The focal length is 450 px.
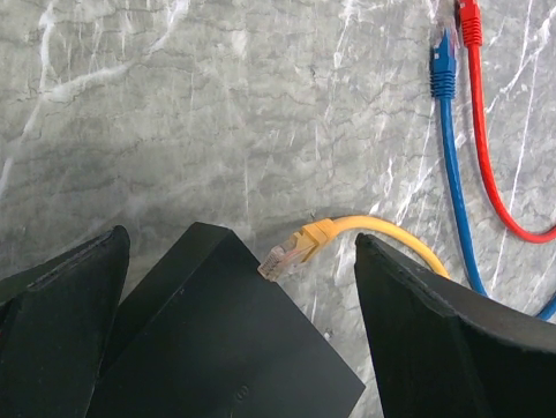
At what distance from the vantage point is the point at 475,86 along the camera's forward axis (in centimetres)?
26.1

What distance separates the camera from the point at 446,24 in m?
0.258

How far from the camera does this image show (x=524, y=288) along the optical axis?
1.093 feet

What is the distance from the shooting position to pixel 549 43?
1.110ft

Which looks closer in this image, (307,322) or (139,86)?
(139,86)

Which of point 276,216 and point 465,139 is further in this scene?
point 465,139

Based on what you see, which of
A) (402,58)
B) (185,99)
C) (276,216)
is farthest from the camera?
(402,58)

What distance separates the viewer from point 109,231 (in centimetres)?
14.5

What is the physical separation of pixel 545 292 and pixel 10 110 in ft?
1.226

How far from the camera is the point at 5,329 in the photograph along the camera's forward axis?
0.080 metres

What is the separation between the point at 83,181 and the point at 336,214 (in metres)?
0.115

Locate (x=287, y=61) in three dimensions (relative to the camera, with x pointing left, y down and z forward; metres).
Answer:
(-0.004, -0.063, 0.190)

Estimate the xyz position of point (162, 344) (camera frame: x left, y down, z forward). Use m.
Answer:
(0.035, 0.040, 0.135)

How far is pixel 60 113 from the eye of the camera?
13.6cm

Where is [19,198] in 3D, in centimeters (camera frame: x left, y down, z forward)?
(7.8, -0.3, 13.1)

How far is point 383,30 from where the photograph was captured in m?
0.225

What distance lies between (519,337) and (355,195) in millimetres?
154

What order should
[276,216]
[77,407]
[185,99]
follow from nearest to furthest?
[77,407] < [185,99] < [276,216]

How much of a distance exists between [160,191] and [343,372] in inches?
4.06

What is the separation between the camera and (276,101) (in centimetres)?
18.7

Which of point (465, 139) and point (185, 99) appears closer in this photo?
point (185, 99)

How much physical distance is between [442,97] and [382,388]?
0.179 metres

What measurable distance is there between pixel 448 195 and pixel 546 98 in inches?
5.63
